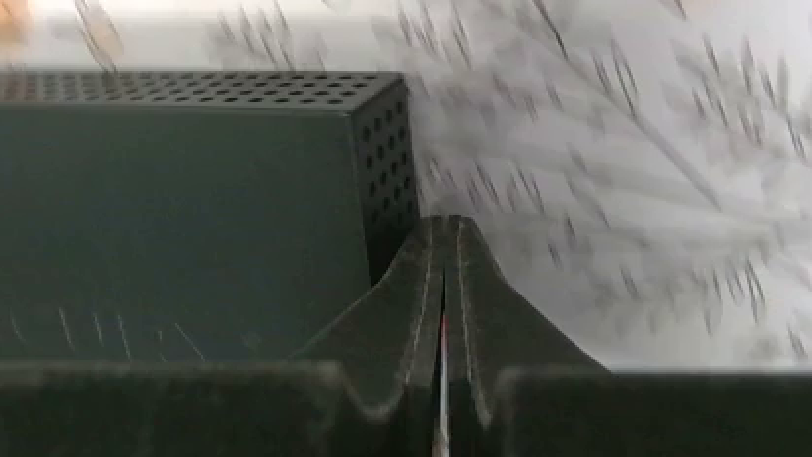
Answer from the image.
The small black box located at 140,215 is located 6cm from the end effector's fingertips.
